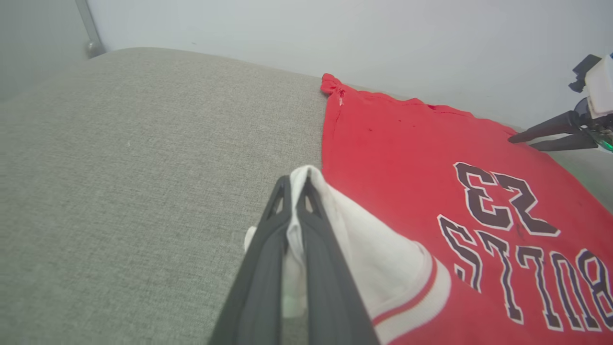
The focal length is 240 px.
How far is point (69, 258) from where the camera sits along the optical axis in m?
0.14

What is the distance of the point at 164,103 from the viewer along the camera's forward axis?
0.847ft

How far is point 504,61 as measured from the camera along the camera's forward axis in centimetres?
50.8

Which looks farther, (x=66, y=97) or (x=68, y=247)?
(x=66, y=97)

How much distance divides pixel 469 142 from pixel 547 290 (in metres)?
0.19

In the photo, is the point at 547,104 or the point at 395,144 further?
the point at 547,104

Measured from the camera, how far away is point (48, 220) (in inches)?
5.96

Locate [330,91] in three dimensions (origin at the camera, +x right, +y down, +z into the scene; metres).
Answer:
(0.037, -0.106, 0.339)

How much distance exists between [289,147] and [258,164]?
1.55 inches

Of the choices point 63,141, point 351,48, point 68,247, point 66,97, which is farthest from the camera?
point 351,48

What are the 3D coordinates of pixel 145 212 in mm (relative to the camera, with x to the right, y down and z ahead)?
(-115, 35, 166)

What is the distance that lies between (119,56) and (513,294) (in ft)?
1.77

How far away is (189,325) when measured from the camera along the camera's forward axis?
128 millimetres

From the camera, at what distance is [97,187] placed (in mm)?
174

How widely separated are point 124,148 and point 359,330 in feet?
0.77

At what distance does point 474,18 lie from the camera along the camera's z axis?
0.47 m

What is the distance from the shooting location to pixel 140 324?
4.90 inches

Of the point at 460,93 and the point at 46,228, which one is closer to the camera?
the point at 46,228

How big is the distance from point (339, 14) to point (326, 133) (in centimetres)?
38.1

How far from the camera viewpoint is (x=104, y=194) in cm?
17.1

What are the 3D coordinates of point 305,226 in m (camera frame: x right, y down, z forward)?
(0.000, 0.020, 0.074)

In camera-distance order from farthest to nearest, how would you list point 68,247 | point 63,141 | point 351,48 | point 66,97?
point 351,48
point 66,97
point 63,141
point 68,247

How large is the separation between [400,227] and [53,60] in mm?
803
